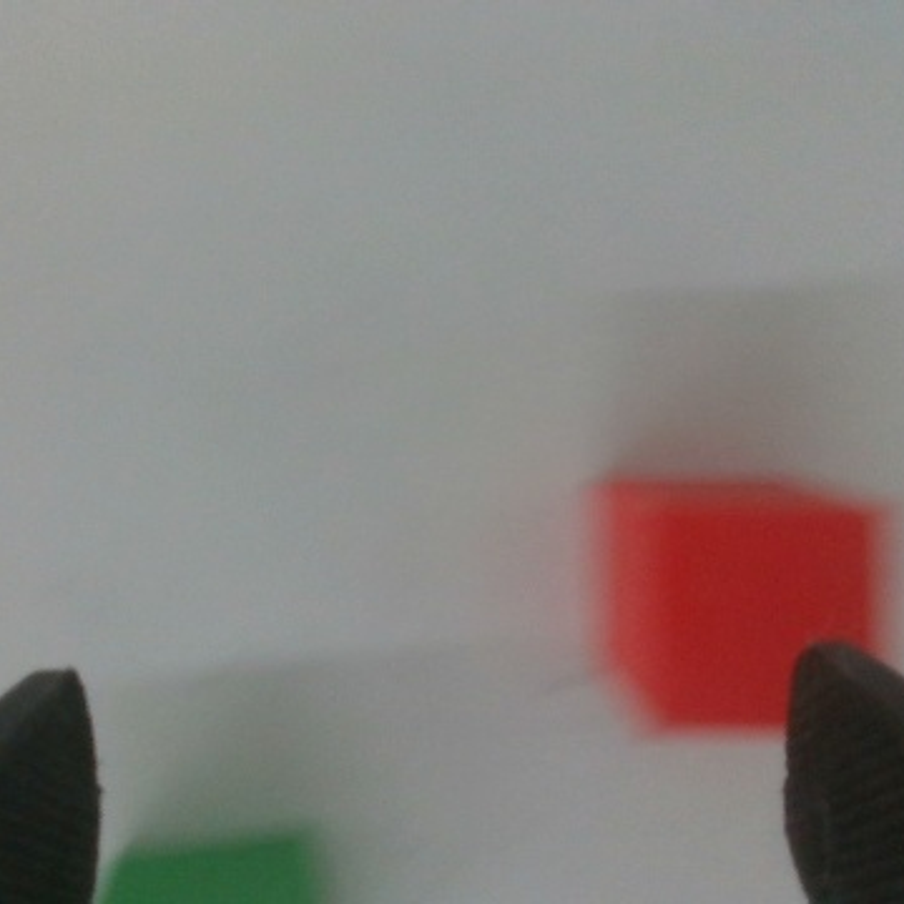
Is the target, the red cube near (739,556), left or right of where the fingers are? Right.
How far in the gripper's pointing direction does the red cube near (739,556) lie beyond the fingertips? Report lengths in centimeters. 8.7 cm.
